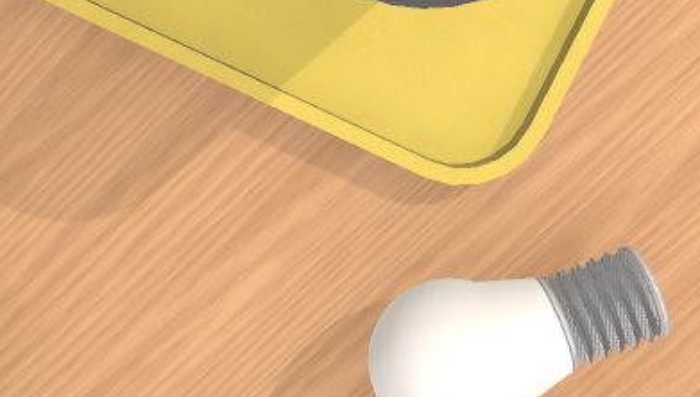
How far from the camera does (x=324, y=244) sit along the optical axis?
0.957 feet

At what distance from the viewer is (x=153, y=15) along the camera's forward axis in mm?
274

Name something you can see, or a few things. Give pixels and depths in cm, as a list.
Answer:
- tray (239,6): 27.5 cm
- bulb (503,342): 26.0 cm

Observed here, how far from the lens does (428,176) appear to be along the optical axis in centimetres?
27.9

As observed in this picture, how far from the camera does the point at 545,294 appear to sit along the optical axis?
268mm
